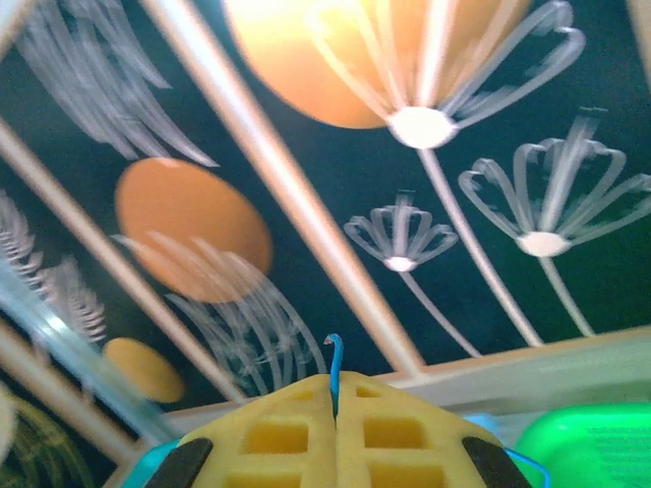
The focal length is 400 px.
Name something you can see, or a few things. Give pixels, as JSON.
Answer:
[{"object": "blue cable", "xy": [336, 359]}]

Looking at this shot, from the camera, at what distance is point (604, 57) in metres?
0.31

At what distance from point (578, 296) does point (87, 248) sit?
677mm

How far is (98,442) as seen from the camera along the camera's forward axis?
0.78m

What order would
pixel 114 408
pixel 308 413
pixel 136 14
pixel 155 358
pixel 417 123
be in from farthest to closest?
pixel 114 408 > pixel 155 358 > pixel 136 14 > pixel 417 123 > pixel 308 413

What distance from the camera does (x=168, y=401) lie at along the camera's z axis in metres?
0.82

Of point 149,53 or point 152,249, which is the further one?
point 152,249

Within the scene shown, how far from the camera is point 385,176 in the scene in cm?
41.6

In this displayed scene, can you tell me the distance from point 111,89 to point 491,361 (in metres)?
0.56

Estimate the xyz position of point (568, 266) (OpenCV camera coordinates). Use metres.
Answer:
(0.250, 0.019, 0.410)

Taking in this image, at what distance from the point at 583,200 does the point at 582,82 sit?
0.352 feet

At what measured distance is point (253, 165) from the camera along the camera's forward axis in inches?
17.97

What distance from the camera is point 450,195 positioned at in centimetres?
40.7

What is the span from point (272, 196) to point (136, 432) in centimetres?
67.1

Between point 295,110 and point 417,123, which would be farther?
point 295,110

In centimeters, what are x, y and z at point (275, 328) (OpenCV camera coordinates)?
(-7.4, 12.0, 59.8)

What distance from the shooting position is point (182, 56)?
0.41 metres

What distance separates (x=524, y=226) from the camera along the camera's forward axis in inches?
15.77
